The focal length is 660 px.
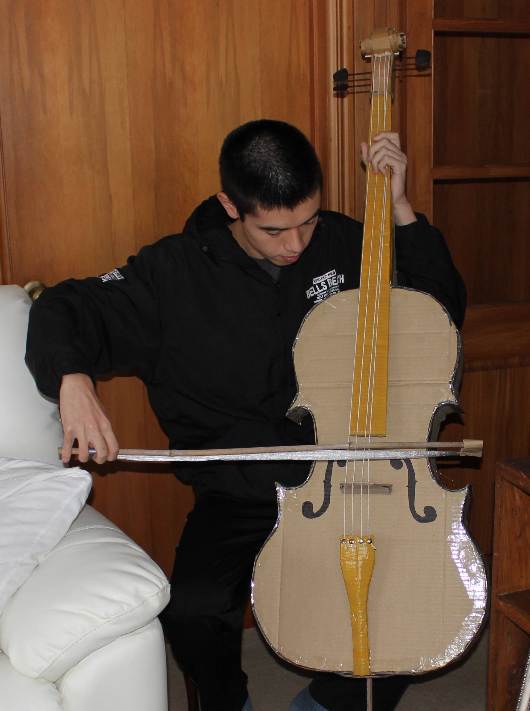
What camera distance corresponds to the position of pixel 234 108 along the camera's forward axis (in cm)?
165

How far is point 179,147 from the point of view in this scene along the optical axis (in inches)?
64.4

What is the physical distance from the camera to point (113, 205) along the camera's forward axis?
162 cm

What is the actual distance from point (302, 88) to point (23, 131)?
695mm

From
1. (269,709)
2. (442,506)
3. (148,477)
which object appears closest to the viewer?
(442,506)

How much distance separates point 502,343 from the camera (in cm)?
186

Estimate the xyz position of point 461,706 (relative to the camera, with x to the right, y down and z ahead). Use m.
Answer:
(0.44, 0.79, 1.48)

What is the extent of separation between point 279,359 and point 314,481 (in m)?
0.40

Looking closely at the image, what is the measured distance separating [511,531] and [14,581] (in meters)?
0.84

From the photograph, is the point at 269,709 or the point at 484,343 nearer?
the point at 269,709

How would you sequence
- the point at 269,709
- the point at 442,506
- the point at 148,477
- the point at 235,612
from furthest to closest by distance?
the point at 148,477, the point at 269,709, the point at 235,612, the point at 442,506

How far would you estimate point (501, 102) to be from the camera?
1899 millimetres

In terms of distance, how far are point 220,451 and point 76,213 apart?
2.74 ft

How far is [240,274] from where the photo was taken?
56.4 inches

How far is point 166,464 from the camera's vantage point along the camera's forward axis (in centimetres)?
174

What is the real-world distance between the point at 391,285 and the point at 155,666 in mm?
761

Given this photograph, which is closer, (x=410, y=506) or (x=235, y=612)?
(x=410, y=506)

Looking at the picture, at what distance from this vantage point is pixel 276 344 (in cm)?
142

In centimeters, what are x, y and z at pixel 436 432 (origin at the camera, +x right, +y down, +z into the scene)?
(30, 14, 116)

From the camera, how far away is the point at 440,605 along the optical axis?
0.98 metres

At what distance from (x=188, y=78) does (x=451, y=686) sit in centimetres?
158

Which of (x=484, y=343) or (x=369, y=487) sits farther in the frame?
(x=484, y=343)

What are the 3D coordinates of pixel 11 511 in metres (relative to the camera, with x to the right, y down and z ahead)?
(-0.42, 0.26, 1.10)
